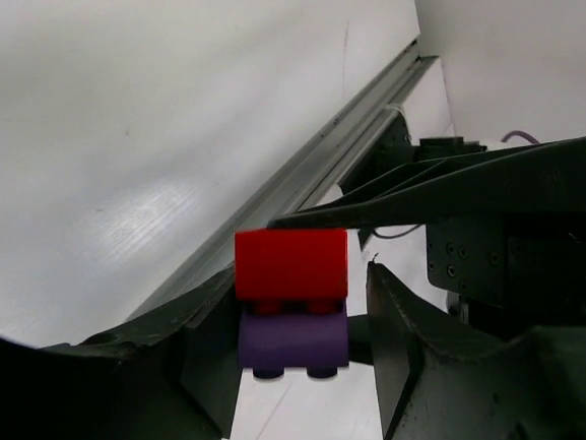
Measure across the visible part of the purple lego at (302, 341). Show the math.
Real span ~ 3.2 cm
Endpoints: (239, 344), (348, 339)
Span in pixels = sqrt((348 - 239)**2 + (344 - 339)**2) = 109 px
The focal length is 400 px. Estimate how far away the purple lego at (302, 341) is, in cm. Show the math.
Depth = focal length * real span / span in pixels = 400 * 3.2 / 109 = 11.7 cm
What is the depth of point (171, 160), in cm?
31.5
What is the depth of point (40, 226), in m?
0.245
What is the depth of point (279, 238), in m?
0.120
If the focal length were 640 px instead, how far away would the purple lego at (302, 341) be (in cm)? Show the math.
Depth = focal length * real span / span in pixels = 640 * 3.2 / 109 = 18.8 cm
